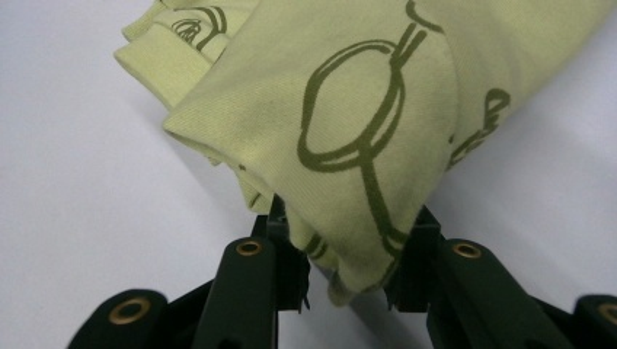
Q: How far back from the lens is the cloth near (349,146)? Report lengths in millimetres. Tell me briefly.
A: 53 mm, roughly.
Q: Depth to pixel (122,169), please. Report lengths in millimetres. Tell me briefly.
A: The depth is 134 mm.
Q: what is distance of pixel (608,198) to the camera
Report lengths in millimetres. Tell me briefly.
A: Depth: 103 mm.
Q: Looking at this photo, what's the depth of pixel (127,47)? Report lengths in millimetres. Tell me briefly.
A: I'd estimate 119 mm.
Q: What's the length of the vector from pixel (105,53) to the cloth near (349,146)? Report lengths in millimetres. Tell me briefly.
A: About 163 mm.
